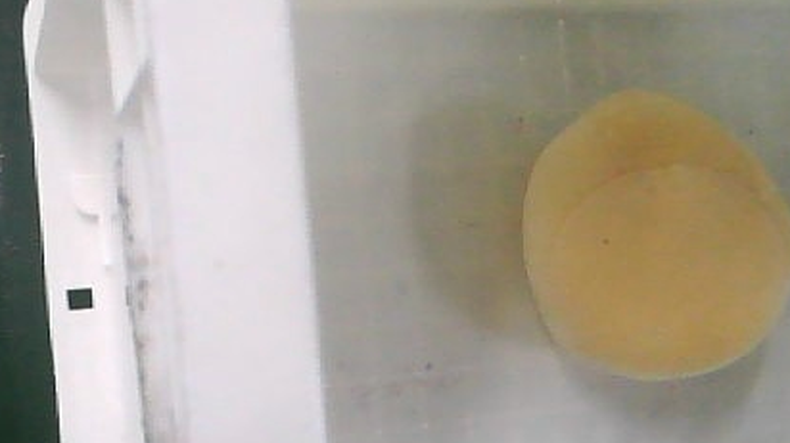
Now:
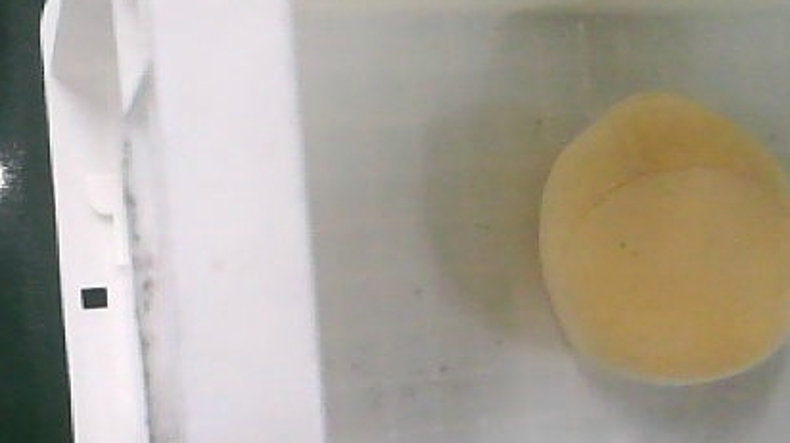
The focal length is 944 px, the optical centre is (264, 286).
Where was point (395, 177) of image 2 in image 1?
[378, 178]
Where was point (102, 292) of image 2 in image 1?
[88, 293]
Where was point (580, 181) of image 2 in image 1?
[562, 181]
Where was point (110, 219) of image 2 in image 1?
[95, 220]
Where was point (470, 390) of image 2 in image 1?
[454, 391]
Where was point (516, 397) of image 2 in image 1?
[501, 398]
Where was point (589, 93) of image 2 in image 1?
[571, 93]
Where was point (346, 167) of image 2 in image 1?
[328, 169]
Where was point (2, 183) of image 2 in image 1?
out of view
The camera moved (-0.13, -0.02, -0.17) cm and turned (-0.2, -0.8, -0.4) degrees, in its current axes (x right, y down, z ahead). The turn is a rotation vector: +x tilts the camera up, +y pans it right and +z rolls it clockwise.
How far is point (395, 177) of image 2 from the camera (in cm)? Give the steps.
Match in image 1: (378, 178)
Lens distortion: small
With the camera's turn undone = (378, 178) rotated by (0.2, 0.8, 0.4) degrees = (392, 175)
Shift in x = 392 − 395 = -3 px, too small to triangulate
Depth ≈ 32.7 cm
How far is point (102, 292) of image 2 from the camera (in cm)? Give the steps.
Match in image 1: (88, 293)
Lens distortion: small
With the camera's turn undone = (88, 293) rotated by (0.2, 0.8, 0.4) degrees = (102, 289)
Shift in y = 289 − 292 = -3 px, too small to triangulate
Depth ≈ 26.8 cm
